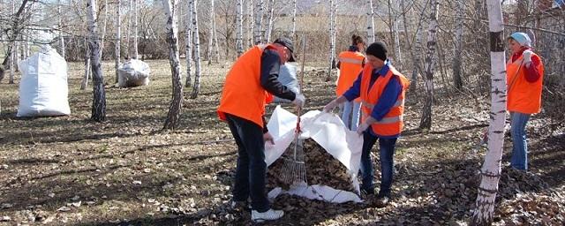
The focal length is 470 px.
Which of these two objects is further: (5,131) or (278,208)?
(5,131)

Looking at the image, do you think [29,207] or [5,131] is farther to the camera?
[5,131]

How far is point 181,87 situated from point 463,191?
4674mm

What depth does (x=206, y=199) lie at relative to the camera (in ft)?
15.7

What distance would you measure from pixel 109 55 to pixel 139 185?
98.0ft

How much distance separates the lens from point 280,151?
176 inches

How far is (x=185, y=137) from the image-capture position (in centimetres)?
757

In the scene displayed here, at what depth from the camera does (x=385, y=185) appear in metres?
4.61

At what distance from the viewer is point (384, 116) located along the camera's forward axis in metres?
4.30

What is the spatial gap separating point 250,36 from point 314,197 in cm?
2129

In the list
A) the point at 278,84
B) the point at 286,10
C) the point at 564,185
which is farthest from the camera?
the point at 286,10

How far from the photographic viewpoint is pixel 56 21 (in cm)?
1017

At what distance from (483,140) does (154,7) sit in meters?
30.2

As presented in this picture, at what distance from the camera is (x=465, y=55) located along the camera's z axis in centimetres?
1156

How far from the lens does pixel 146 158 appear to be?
614 centimetres

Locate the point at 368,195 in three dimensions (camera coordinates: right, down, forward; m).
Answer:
(0.87, 0.84, 4.76)

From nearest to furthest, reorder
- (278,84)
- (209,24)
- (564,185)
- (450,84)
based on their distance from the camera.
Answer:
(278,84), (564,185), (450,84), (209,24)

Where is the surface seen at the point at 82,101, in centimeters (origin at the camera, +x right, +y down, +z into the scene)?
(-508, -28, 1195)

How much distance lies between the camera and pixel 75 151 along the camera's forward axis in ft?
21.2

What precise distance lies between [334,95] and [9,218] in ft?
33.7

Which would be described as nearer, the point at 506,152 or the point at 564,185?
the point at 564,185

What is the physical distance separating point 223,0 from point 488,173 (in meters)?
33.8

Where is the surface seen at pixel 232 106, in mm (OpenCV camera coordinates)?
(-406, -54, 3822)
